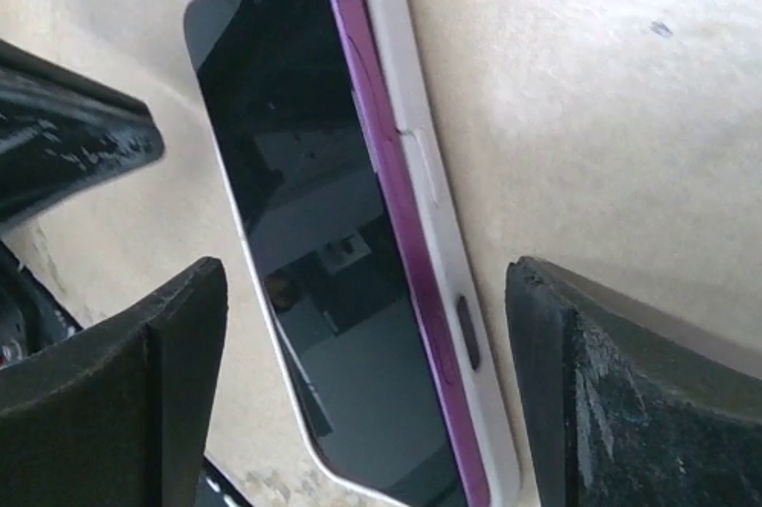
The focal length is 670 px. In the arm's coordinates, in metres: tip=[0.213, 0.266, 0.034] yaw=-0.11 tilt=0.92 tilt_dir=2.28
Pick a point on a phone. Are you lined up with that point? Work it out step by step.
Phone: pixel (368, 290)
Spot straight below the gripper: (389, 261)
Error right in the picture ≈ -0.008 m
Error up in the picture ≈ -0.011 m
Picture right, in the arm's axes = (cos(yaw), sin(yaw)) = (cos(-0.11), sin(-0.11)) = (0.994, -0.110)
Picture up, in the arm's axes = (-sin(yaw), cos(yaw)) = (0.110, 0.994)
Move = error right × picture right + error up × picture up = -0.008 × (0.994, -0.110) + (-0.011) × (0.110, 0.994) = (-0.009, -0.010) m
New position = tip + move = (0.213, 0.266) + (-0.009, -0.010) = (0.204, 0.256) m
Distance to move = √((-0.009)² + (-0.010)²) = 0.013 m
Lined up (within 0.02 m)? 0.013 < 0.02, so yes
